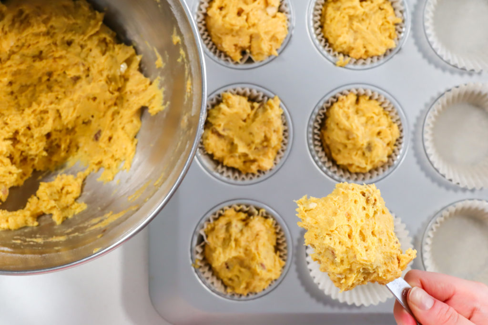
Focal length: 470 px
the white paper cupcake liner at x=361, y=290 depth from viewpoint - 34.2 cm.
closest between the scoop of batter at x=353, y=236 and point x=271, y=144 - The scoop of batter at x=353, y=236.
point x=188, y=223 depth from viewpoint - 33.8 cm.
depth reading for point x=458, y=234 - 36.5 cm.
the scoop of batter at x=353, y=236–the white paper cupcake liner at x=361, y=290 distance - 10.2 cm.
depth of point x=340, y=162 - 33.9 cm.
